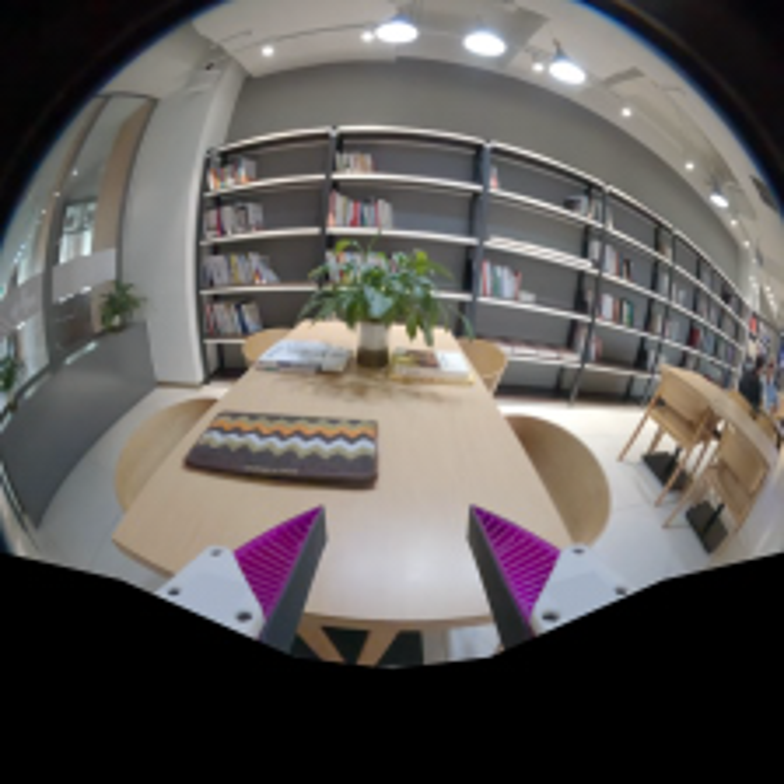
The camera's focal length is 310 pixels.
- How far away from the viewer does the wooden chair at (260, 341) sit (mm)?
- About 1212 mm.
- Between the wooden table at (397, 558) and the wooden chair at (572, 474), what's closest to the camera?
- That would be the wooden table.
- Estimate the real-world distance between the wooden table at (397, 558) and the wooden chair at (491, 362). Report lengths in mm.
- That's roughly 1018 mm.
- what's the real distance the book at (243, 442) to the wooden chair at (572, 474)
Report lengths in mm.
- 699 mm
